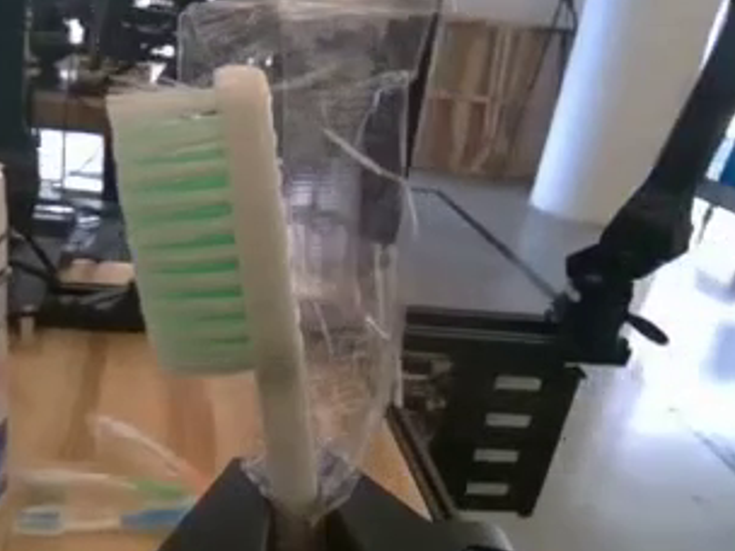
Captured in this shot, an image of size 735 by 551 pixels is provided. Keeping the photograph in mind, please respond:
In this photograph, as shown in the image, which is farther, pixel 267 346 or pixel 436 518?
pixel 436 518

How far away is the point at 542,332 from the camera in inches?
32.59

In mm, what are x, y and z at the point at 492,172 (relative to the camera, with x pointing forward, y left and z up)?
(5407, -774, 657)

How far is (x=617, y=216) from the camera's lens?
789 mm

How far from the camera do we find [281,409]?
0.282ft

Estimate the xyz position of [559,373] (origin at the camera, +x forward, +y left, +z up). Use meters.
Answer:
(0.816, -0.185, -0.099)

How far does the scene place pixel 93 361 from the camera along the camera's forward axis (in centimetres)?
65.2

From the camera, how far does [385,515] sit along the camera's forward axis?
0.277 feet

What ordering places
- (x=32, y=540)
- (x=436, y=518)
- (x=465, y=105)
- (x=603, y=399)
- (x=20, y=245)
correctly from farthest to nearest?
(x=465, y=105) → (x=603, y=399) → (x=20, y=245) → (x=436, y=518) → (x=32, y=540)

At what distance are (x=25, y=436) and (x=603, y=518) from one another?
188.8 centimetres

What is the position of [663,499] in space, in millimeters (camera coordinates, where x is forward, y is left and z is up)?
(2286, -798, -620)

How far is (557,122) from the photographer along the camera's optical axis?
182.06 inches

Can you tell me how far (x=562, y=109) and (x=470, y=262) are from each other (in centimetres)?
125.8

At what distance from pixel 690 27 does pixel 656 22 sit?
0.15m

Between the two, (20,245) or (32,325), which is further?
(20,245)

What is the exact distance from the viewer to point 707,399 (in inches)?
117.95

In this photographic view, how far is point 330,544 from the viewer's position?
0.273ft

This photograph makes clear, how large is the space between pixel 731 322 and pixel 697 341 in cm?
39.3

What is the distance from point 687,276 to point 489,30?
74.26 inches

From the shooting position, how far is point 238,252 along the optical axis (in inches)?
3.28

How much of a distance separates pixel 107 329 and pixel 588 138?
13.307ft

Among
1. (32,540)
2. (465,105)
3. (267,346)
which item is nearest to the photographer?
(267,346)

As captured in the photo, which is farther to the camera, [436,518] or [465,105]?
[465,105]
